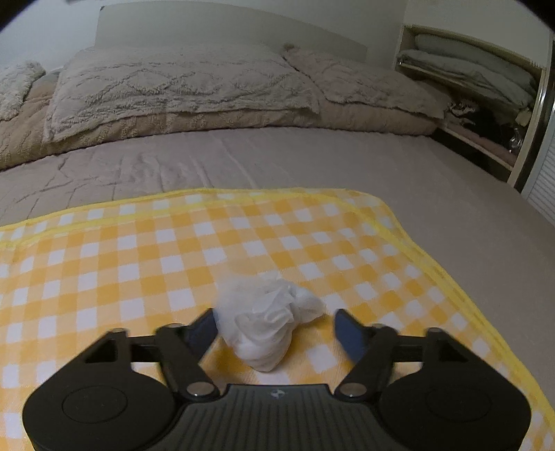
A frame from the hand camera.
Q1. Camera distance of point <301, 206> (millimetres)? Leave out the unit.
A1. 308

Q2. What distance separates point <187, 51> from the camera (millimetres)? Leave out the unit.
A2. 504

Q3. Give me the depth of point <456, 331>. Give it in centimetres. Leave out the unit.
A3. 19.9

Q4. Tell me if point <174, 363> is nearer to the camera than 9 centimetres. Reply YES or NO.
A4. YES

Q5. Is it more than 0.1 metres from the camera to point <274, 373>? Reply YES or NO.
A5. YES

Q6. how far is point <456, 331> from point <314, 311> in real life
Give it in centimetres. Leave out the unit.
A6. 15.5

